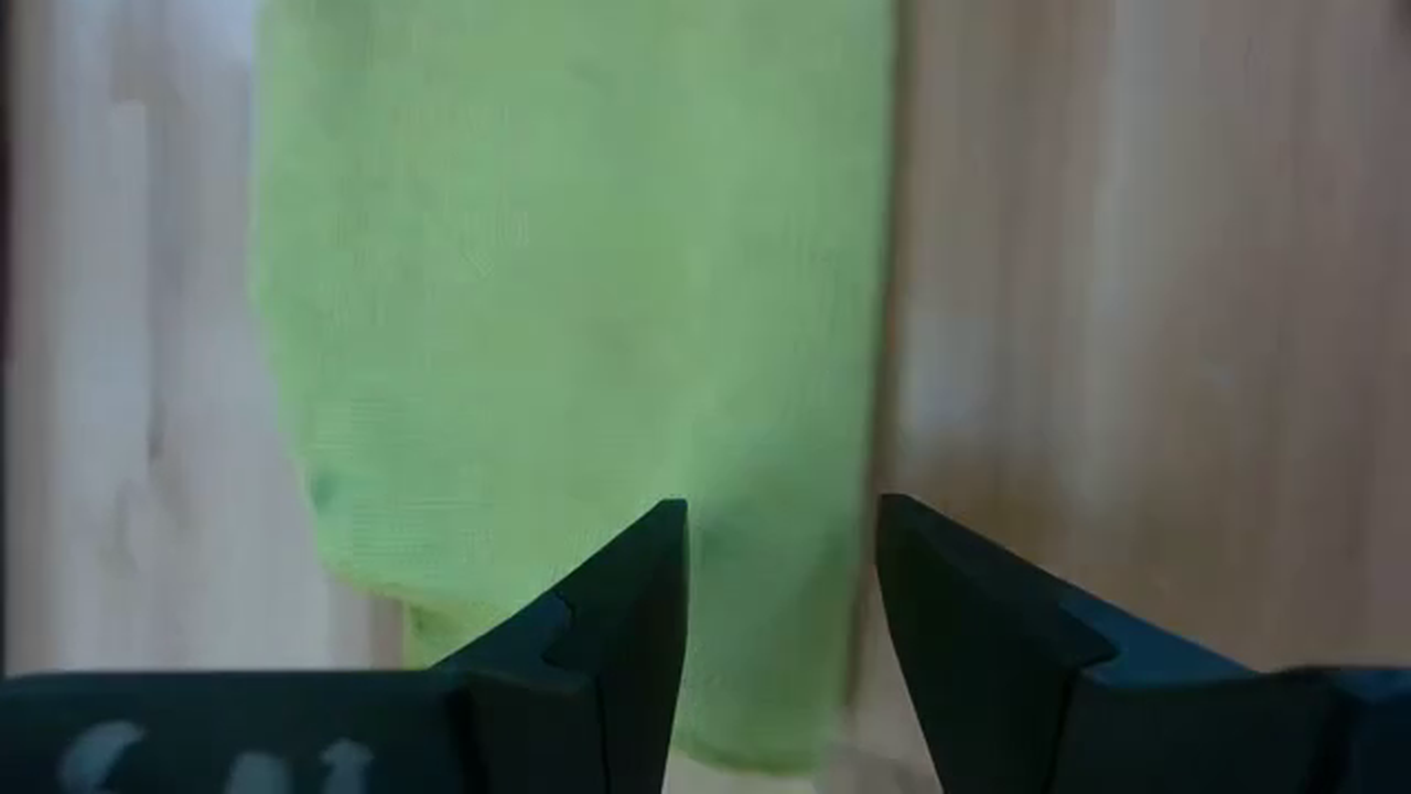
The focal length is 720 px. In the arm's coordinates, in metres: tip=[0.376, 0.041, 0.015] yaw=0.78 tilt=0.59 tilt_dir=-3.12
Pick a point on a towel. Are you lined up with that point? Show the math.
Towel: pixel (569, 177)
Spot straight below the gripper: (817, 516)
Error right in the image ≈ -0.051 m
Error up in the image ≈ 0.068 m
Image right, in the arm's axes = (cos(yaw), sin(yaw)) = (cos(0.78), sin(0.78)) = (0.711, 0.703)
Image up, in the arm's axes = (-sin(yaw), cos(yaw)) = (-0.703, 0.711)
Move = error right × image right + error up × image up = -0.051 × (0.711, 0.703) + 0.068 × (-0.703, 0.711) = (-0.084, 0.012) m
New position = tip + move = (0.376, 0.041) + (-0.084, 0.012) = (0.292, 0.053) m
Distance to move = √((-0.084)² + 0.012²) = 0.085 m
Lined up (within 0.02 m)? 0.085 ≥ 0.02, so no
